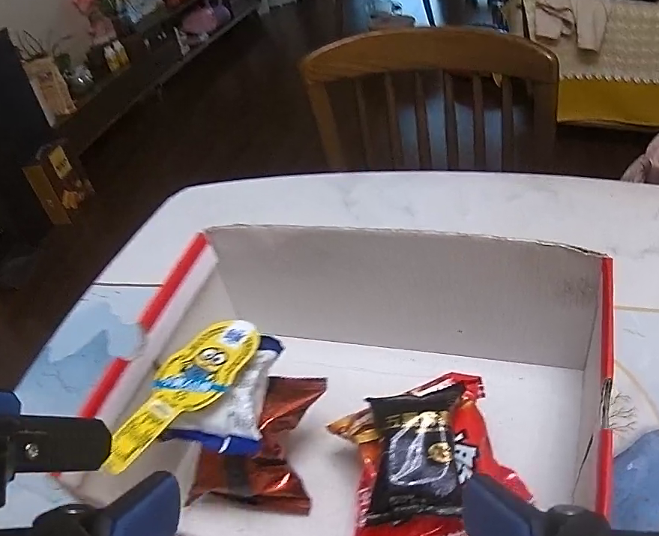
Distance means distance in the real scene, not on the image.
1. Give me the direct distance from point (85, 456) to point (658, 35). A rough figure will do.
roughly 2.0 m
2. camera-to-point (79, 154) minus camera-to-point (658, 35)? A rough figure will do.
The gap is 1.0 m.
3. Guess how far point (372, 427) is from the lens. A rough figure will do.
Approximately 0.3 m.
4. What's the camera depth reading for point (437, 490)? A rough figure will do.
Around 0.3 m.
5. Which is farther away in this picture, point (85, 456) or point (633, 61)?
Point (633, 61) is the farther one.
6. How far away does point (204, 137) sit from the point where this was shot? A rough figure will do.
I'd say 2.6 m.
